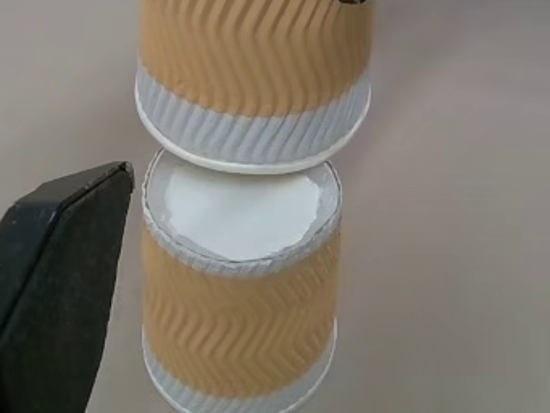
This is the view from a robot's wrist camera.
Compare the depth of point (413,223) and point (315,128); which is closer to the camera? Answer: The nearer to the camera, of point (413,223) and point (315,128), is point (315,128).
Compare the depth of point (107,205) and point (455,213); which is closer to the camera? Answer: The nearer to the camera, of point (107,205) and point (455,213), is point (107,205).
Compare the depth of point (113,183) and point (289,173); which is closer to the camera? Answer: The nearer to the camera, of point (113,183) and point (289,173), is point (113,183).
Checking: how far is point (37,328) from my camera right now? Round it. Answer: In camera coordinates, point (37,328) has a depth of 7 cm.
